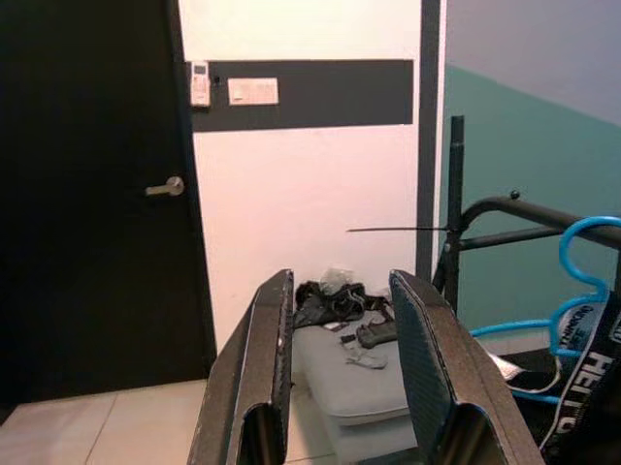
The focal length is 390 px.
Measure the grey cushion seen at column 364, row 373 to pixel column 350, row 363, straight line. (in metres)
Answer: 0.053 meters
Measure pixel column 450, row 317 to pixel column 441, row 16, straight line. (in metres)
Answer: 1.407 meters
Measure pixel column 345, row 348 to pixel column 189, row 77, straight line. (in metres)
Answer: 0.917 meters
